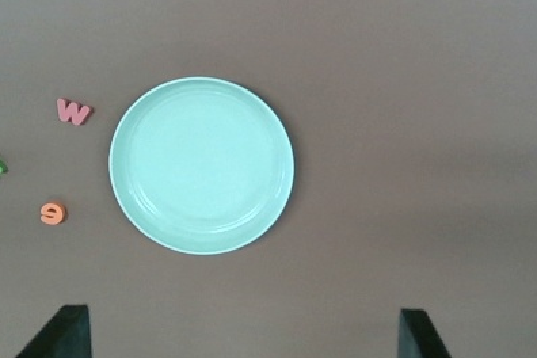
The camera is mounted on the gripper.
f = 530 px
| gripper lateral delta to the blue plate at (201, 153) | Left: 0.08 meters. |
| forward TCP travel left to the blue plate | 0.42 meters. |
